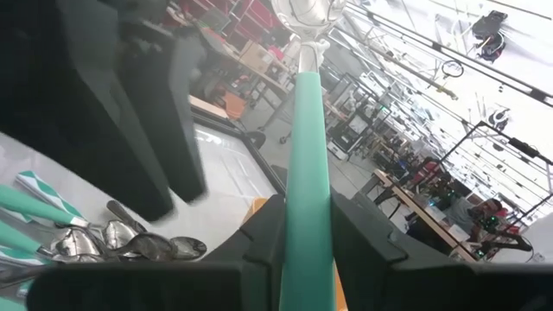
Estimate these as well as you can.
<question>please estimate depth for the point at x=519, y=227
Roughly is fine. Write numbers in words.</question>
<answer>Two hundred eighty-five centimetres</answer>
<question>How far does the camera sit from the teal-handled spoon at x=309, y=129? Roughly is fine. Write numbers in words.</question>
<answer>Eleven centimetres</answer>
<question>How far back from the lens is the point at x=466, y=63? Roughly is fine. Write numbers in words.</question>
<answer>Three hundred ninety-six centimetres</answer>
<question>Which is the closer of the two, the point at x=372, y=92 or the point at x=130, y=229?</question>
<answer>The point at x=130, y=229</answer>
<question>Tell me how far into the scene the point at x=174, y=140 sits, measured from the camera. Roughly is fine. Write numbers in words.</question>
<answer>Thirteen centimetres</answer>
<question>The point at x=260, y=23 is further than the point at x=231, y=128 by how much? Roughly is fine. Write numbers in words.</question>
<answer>Three hundred ninety-five centimetres</answer>
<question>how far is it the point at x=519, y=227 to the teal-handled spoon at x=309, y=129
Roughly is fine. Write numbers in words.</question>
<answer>Three hundred seventy-seven centimetres</answer>
